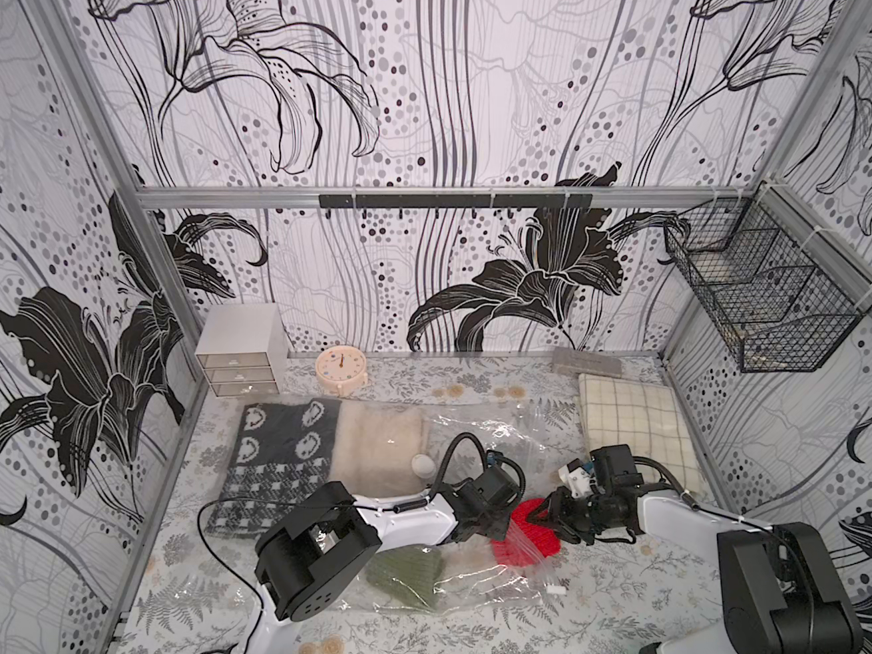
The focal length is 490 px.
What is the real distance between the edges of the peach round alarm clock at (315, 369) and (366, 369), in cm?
12.2
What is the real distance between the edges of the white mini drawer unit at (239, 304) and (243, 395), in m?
0.215
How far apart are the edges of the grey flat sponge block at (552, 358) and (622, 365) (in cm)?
17.0
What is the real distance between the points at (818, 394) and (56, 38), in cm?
132.4
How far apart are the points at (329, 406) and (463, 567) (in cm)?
43.4
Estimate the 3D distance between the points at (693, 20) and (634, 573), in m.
0.906
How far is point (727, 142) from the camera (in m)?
0.882
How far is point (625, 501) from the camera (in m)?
0.696
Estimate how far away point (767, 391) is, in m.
0.936
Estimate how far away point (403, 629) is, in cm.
82.2
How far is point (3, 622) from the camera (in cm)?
67.5
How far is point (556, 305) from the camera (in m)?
1.175
